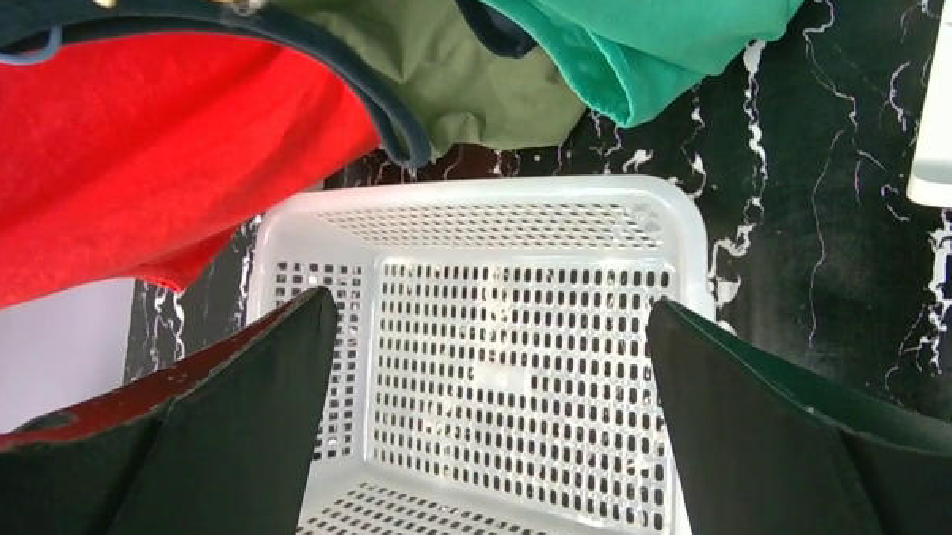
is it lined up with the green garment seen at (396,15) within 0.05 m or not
No
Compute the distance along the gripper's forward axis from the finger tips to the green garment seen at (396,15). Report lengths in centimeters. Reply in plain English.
The green garment seen at (396,15) lies ahead of the gripper tips, along the gripper axis, by 29.5 cm.
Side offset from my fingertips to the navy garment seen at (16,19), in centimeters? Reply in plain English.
The side-to-side move that centers the gripper on the navy garment seen at (16,19) is 17.2 cm left.
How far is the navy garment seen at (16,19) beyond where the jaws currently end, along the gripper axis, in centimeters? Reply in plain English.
Along the tool axis, the navy garment seen at (16,19) sits beyond the tool tip by 12.4 cm.
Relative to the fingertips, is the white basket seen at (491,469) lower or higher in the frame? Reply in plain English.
In the frame, the white basket seen at (491,469) appears lower than the fingertips.
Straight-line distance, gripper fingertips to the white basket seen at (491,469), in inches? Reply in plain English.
The distance from the fingertips to the white basket seen at (491,469) is 14.1 in.
